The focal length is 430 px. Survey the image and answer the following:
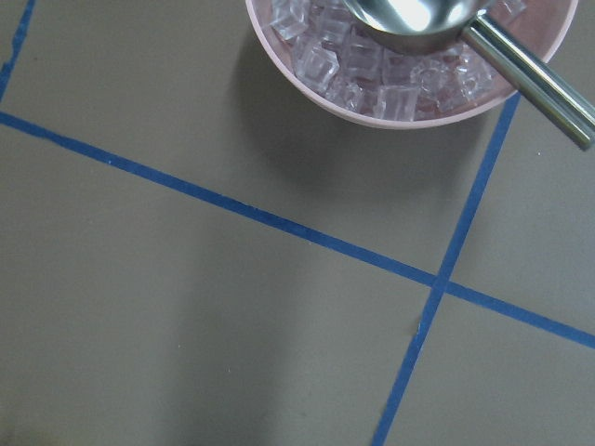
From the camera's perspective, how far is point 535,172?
34.3 centimetres

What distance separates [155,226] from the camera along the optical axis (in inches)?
14.03

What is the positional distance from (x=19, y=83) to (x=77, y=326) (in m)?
0.21

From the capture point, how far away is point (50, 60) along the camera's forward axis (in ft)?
1.19

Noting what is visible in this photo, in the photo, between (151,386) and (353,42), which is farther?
(151,386)

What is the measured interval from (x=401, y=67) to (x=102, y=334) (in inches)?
12.37

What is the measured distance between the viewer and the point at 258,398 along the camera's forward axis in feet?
1.16

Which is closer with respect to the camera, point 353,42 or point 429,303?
point 353,42

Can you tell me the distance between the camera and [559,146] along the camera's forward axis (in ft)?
1.12

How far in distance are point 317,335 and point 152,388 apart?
0.14 m

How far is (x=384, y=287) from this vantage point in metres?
0.35

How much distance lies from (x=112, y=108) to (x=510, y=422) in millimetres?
414

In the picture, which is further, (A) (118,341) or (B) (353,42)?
(A) (118,341)

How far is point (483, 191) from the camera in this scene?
34.5 centimetres

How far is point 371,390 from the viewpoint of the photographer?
1.142ft

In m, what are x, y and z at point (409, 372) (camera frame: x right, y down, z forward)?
(0.089, 0.122, 0.347)

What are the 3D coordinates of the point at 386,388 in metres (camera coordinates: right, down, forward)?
(0.071, 0.135, 0.348)

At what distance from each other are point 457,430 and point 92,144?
380 millimetres

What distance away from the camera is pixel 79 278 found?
0.36m

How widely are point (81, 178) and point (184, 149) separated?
0.09 metres

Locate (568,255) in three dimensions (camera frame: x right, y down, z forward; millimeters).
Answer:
(215, 27, 342)
